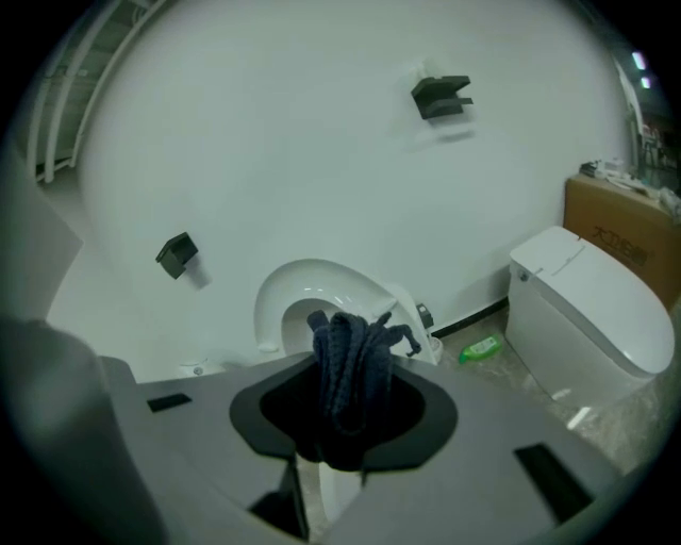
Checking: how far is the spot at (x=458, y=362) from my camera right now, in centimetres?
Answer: ~65.4 centimetres
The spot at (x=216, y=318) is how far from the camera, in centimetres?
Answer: ~73.9 centimetres
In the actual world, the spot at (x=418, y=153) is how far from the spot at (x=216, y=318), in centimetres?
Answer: ~117.3 centimetres
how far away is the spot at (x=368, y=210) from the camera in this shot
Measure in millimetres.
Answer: ~495 millimetres
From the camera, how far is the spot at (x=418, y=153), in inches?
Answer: ~15.9 inches
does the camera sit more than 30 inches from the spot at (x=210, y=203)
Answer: no
